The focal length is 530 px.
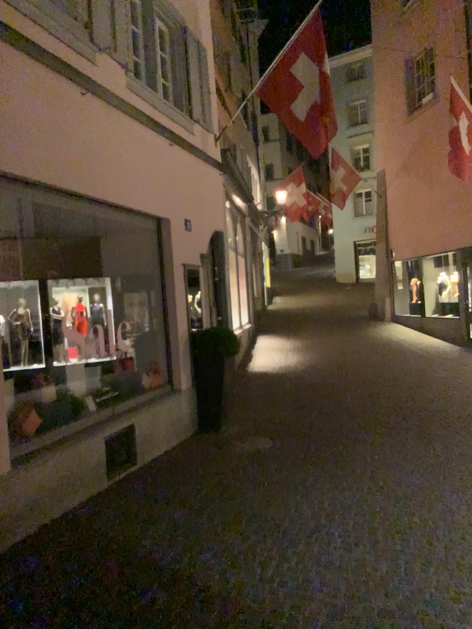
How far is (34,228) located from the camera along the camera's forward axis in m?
4.68

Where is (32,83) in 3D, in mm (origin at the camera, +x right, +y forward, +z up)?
(-1580, 4105, 1745)

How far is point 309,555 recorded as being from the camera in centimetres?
358

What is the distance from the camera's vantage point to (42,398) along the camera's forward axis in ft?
15.0

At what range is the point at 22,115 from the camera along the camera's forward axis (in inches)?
157

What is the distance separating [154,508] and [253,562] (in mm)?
1128

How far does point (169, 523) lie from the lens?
13.2 ft

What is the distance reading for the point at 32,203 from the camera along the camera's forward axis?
4.39 m

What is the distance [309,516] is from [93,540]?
65.6 inches

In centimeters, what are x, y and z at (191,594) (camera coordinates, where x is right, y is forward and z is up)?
(-25, 306, -167)

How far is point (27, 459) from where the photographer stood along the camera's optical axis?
3.90 m

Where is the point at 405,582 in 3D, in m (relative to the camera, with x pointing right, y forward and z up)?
(1.07, 3.29, -1.72)

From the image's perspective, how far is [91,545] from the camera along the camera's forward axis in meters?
3.64

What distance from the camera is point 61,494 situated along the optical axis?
4.23 m
